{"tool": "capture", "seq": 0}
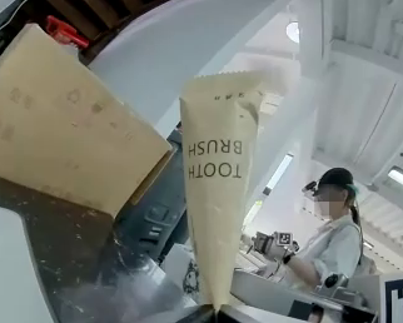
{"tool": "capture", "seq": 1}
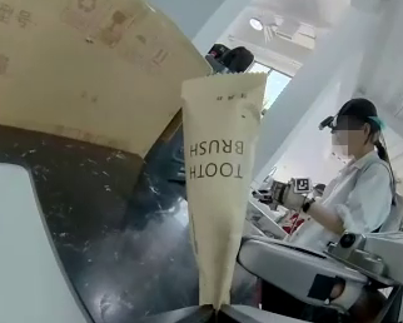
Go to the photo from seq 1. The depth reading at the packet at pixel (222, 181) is 0.101 meters.
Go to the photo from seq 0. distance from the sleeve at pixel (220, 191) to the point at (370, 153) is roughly 2.968 meters
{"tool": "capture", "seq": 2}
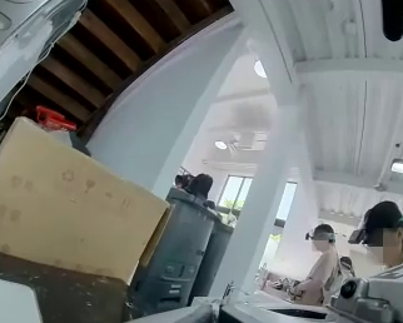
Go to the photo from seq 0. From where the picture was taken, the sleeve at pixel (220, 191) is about 0.101 meters away.
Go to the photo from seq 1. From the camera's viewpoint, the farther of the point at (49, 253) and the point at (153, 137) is the point at (153, 137).
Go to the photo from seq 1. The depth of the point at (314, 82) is 1.200 meters.
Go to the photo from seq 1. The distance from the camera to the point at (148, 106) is 0.470 meters.
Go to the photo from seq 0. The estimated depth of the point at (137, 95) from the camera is 1.024 meters.
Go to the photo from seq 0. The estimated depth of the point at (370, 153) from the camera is 2.037 meters.
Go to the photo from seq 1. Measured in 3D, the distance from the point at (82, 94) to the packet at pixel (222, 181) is 0.370 meters.
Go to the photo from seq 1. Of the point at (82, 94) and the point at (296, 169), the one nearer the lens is the point at (82, 94).
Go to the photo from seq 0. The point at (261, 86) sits 0.113 meters from the camera.
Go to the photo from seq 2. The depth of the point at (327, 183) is 2.749 meters.
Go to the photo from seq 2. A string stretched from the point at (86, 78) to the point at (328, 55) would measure 2.251 meters.
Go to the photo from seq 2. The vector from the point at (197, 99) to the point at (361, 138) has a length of 2.139 meters.
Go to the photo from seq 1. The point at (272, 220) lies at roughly 1.041 meters from the camera.
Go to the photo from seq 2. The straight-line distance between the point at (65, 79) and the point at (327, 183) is 3.728 meters.
